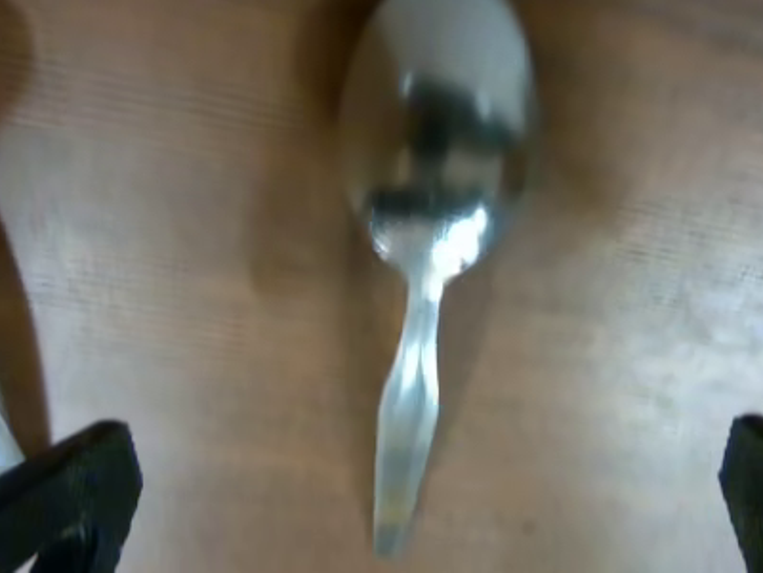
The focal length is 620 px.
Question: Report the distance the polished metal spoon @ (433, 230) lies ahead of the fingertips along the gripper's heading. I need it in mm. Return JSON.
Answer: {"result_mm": 6}

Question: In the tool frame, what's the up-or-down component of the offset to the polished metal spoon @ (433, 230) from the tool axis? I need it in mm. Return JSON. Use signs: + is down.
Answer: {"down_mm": -35}

